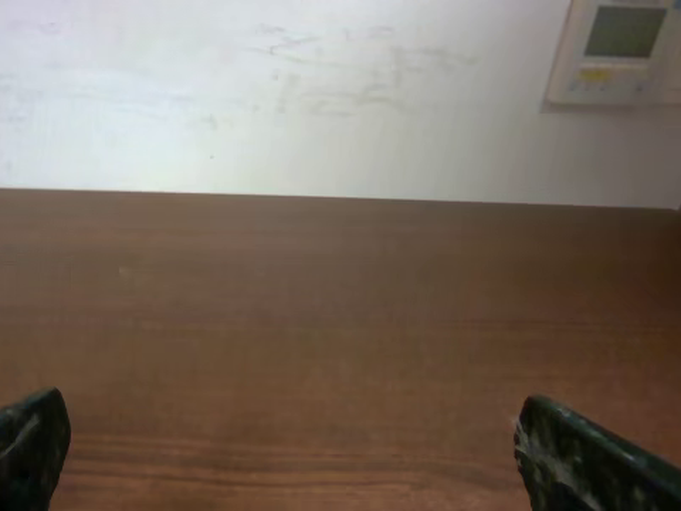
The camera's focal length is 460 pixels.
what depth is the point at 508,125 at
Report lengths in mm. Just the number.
609
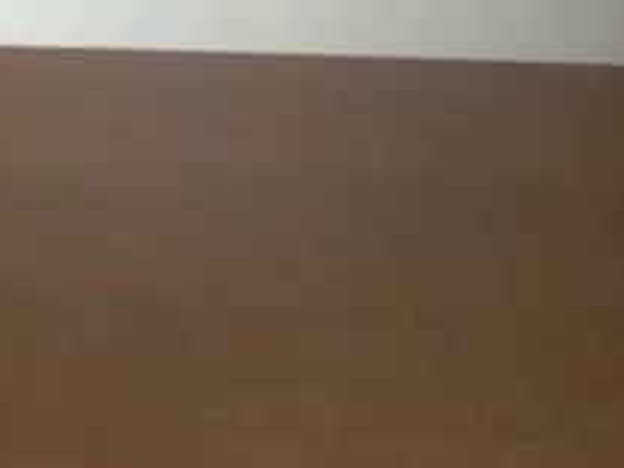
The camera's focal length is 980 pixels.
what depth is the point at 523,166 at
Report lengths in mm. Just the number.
527
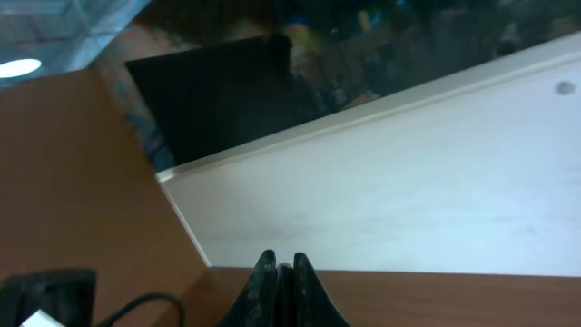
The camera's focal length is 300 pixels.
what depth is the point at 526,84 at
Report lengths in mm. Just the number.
425
